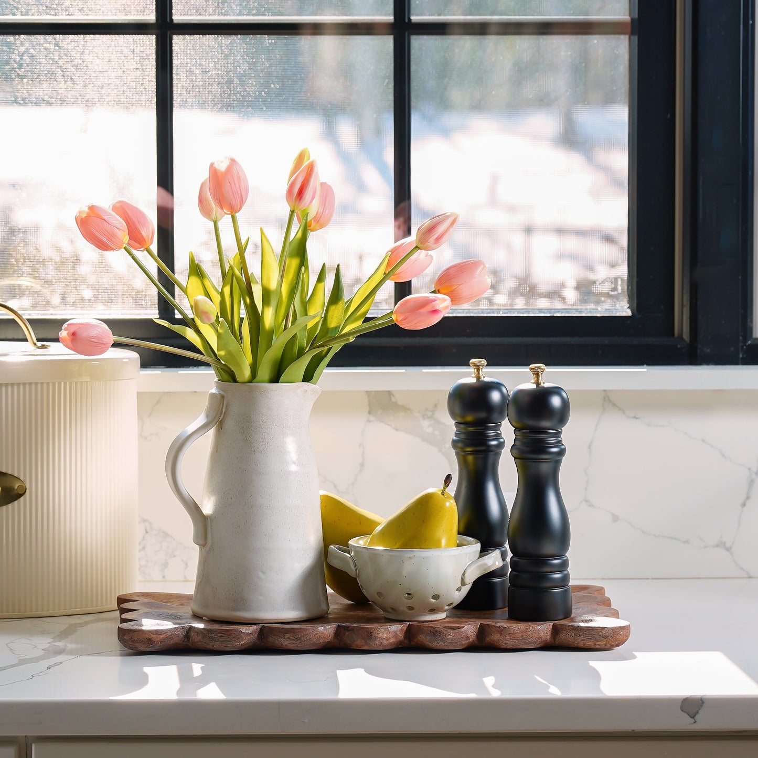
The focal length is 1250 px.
Q: How much distance lies between the bouquet of tulips located at column 280, row 291 and the white ceramic colander bowl located at column 415, row 575, point to point in millimeters? Answer in a sentence.
A: The distance from the bouquet of tulips located at column 280, row 291 to the white ceramic colander bowl located at column 415, row 575 is 298 millimetres.
Q: Depth estimate for the yellow pear located at column 340, row 534, please. Measure in millimeters. Answer in a sentence.
A: The picture puts the yellow pear located at column 340, row 534 at a depth of 1258 millimetres.
Q: Distance of the bouquet of tulips from the lens in millimeters? Answer in a sentence.
A: The camera sees the bouquet of tulips at a depth of 1200 millimetres.
Q: Does the white ceramic pitcher lie beyond 2000 millimetres of the camera?
A: No.
Q: What is the distance between the camera and the black salt grinder located at column 537, row 504 in millimeters? Answer in a sentence.
A: The distance from the camera to the black salt grinder located at column 537, row 504 is 1181 millimetres.
